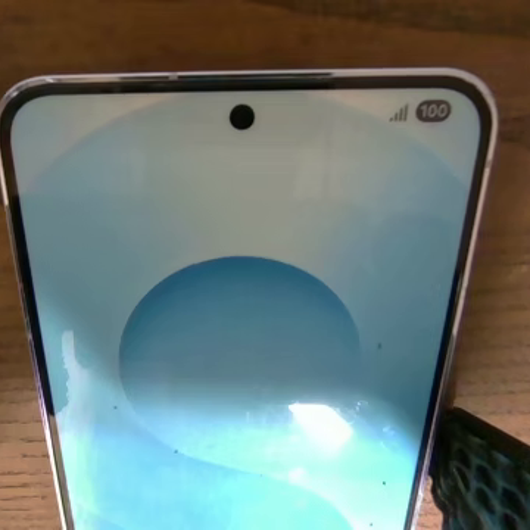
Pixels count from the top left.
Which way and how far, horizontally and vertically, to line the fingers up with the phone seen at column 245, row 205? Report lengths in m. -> Right by 0.008 metres; up by 0.049 metres.
